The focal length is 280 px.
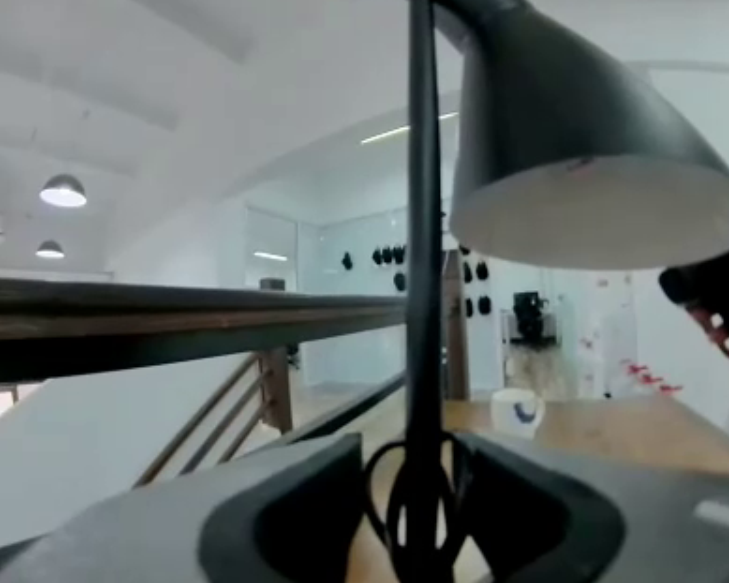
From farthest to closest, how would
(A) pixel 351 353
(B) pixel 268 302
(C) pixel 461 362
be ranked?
(A) pixel 351 353
(C) pixel 461 362
(B) pixel 268 302

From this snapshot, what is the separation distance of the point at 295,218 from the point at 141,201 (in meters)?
2.881

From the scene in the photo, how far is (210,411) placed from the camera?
74.96 inches

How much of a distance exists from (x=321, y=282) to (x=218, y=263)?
6.462 feet

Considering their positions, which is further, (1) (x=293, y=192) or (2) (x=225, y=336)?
(1) (x=293, y=192)

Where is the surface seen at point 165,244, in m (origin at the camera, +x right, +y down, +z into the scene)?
(-2.911, -0.680, 3.749)

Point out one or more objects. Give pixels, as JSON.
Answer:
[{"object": "black cord", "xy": [392, 520]}, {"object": "thin stem", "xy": [422, 194]}]

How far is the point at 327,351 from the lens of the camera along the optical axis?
4.704 metres

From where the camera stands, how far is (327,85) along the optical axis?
6.879 ft

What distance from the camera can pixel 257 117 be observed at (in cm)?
258.1

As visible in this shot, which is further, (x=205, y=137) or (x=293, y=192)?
(x=293, y=192)

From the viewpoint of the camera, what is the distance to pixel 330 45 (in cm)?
213.7

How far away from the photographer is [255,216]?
410.5cm

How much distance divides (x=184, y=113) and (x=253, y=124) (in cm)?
221.6

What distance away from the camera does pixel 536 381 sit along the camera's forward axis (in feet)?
11.525

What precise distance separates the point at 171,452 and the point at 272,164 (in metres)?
2.403

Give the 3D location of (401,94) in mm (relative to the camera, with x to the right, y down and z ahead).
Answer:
(229, -1361, 1713)

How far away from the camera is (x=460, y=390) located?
4.757 feet
